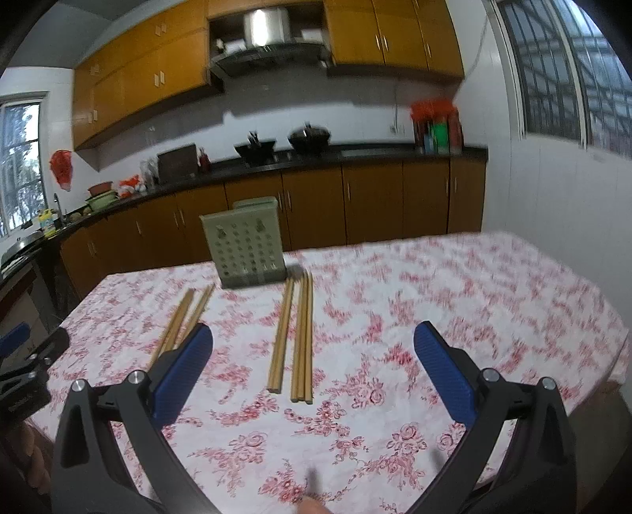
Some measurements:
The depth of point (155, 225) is 1.52 m.
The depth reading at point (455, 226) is 1.67 m.
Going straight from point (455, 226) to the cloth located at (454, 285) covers 1.59 m.
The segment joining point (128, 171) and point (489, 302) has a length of 2.81 m.
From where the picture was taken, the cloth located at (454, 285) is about 0.37 m away.
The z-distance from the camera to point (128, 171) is 1.81 m.
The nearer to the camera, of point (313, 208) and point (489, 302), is point (489, 302).
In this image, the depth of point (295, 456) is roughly 0.17 m.
